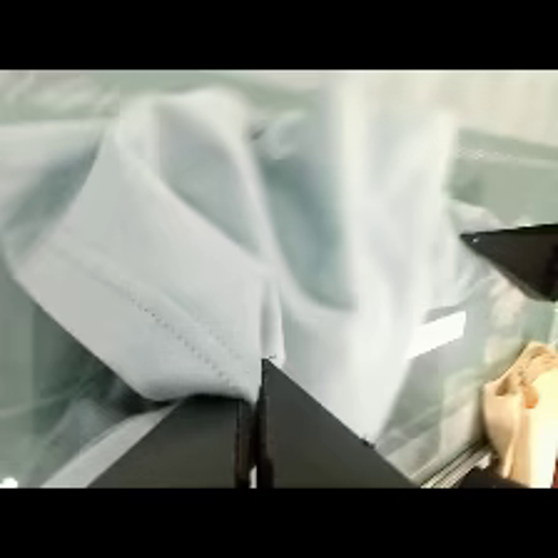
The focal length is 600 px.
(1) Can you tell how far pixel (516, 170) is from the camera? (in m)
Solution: 0.595 meters
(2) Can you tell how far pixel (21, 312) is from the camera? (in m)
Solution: 0.231 meters
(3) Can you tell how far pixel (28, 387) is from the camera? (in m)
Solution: 0.241 meters
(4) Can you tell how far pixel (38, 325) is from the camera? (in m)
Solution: 0.238 meters
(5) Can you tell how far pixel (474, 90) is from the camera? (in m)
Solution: 0.491 meters
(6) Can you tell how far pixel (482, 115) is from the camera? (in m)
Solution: 0.511 meters
